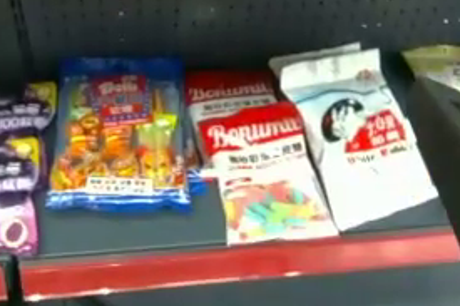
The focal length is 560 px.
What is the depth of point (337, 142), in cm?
66.0
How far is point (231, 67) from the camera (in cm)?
81.2
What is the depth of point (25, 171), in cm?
66.0
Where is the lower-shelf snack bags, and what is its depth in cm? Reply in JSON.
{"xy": [124, 134], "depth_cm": 67.4}
